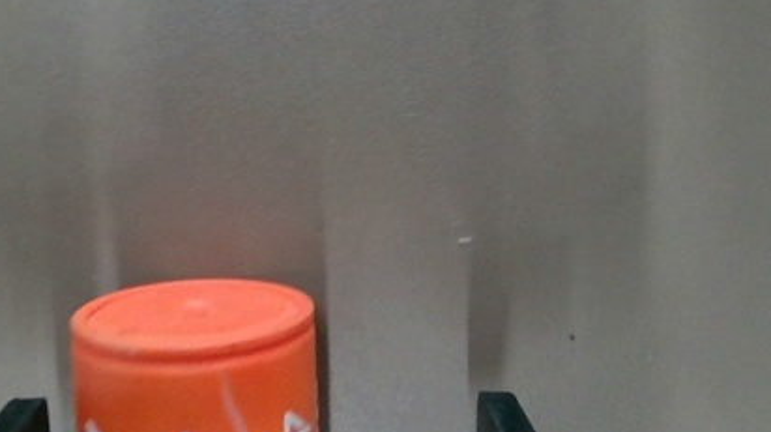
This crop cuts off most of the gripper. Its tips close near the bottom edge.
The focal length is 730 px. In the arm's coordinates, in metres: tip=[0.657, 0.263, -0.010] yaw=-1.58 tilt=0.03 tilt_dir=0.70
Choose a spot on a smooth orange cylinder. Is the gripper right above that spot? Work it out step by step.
Smooth orange cylinder: pixel (197, 393)
Spot straight below the gripper: (267, 413)
Offset right in the picture ≈ -0.006 m
Offset up in the picture ≈ 0.027 m
Picture right, in the arm's axes = (cos(yaw), sin(yaw)) = (cos(-1.58), sin(-1.58)) = (-0.009, -1.000)
Picture up, in the arm's axes = (-sin(yaw), cos(yaw)) = (1.000, -0.009)
Move = offset right × picture right + offset up × picture up = -0.006 × (-0.009, -1.000) + 0.027 × (1.000, -0.009) = (0.027, 0.006) m
New position = tip + move = (0.657, 0.263) + (0.027, 0.006) = (0.684, 0.269) m
Length of the move = √(0.027² + 0.006²) = 0.028 m
Lined up (within 0.02 m)? 0.028 ≥ 0.02, so no
